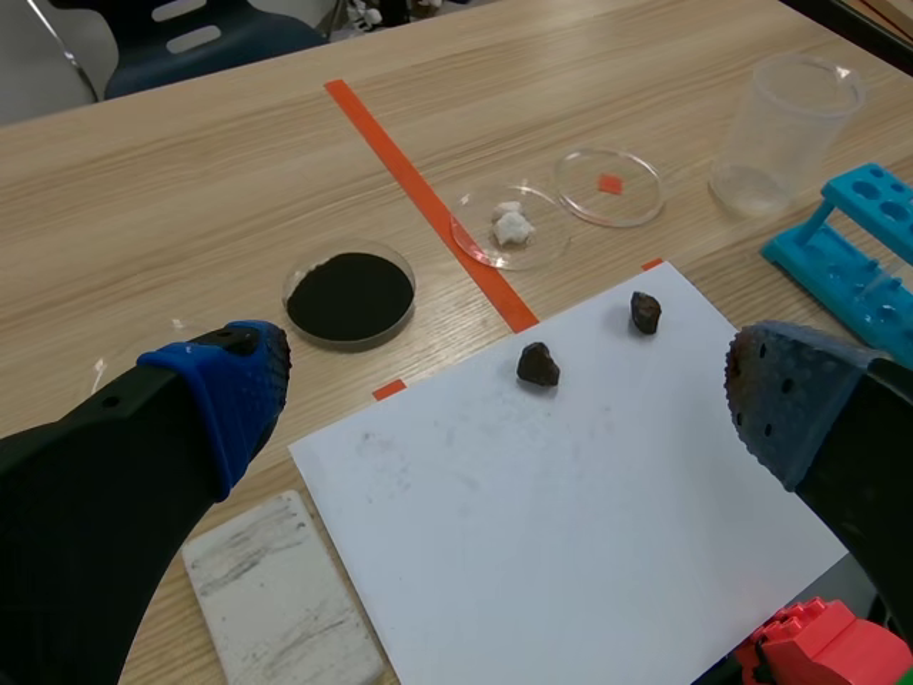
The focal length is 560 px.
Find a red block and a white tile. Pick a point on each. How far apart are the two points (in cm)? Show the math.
Red block: at (828, 650), depth ≈ 23.4 cm
White tile: at (278, 600), depth ≈ 26.5 cm
Gap in the image plane ≈ 24.2 cm
Depth gap = 26.5 - 23.4 = 3.1 cm
Total distance = √(gap in the image plane² + depth gap²) = √(24.2² + 3.1²) = 24.4 cm
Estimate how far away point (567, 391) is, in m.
0.35
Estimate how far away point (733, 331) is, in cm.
38.0
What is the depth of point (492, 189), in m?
0.45
